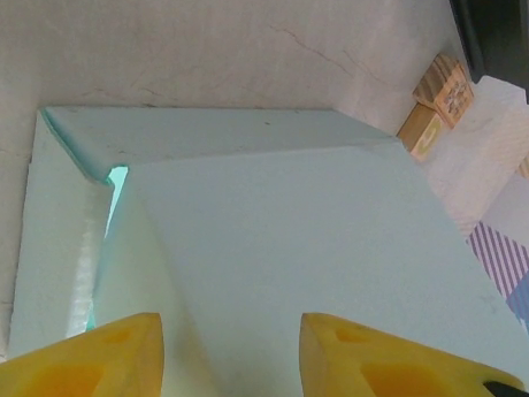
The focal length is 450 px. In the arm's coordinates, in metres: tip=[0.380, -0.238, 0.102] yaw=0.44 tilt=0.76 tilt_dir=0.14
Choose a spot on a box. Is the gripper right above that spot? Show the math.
Box: pixel (327, 234)
Where the gripper would land: (218, 323)
Gap right in the image ≈ 0.050 m
Gap up in the image ≈ -0.014 m (as if seen from straight overhead; perspective puts the point's pixel above the landing spot)
Image right, in the arm's axes = (cos(yaw), sin(yaw)) = (cos(0.44), sin(0.44)) = (0.905, 0.426)
Image up, in the arm's axes = (-sin(yaw), cos(yaw)) = (-0.426, 0.905)
Move = gap right × image right + gap up × image up = 0.050 × (0.905, 0.426) + (-0.014) × (-0.426, 0.905) = (0.051, 0.009) m
New position = tip + move = (0.380, -0.238) + (0.051, 0.009) = (0.431, -0.229) m
Length of the move = √(0.051² + 0.009²) = 0.052 m
Lined up (within 0.02 m)? 0.052 ≥ 0.02, so no
